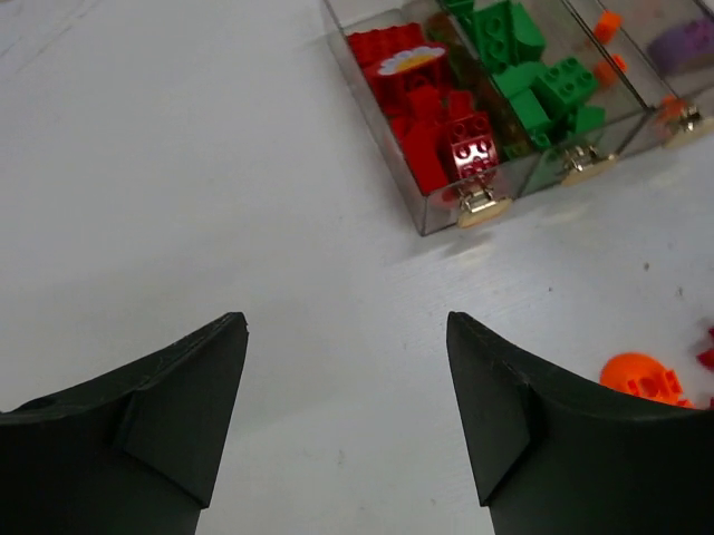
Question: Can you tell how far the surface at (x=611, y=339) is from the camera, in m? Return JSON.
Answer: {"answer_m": 0.296}

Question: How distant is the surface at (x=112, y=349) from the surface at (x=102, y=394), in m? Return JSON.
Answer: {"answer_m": 0.283}

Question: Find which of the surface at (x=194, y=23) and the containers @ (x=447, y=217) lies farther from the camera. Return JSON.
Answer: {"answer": "surface at (x=194, y=23)"}

